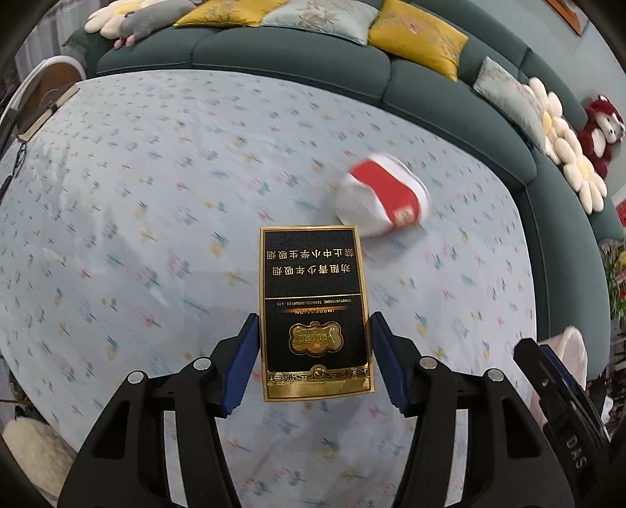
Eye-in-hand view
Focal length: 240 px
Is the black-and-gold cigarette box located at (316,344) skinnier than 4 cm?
No.
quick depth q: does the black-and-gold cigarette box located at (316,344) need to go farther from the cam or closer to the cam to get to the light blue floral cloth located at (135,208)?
farther
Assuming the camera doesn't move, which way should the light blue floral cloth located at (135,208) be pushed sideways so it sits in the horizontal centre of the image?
right
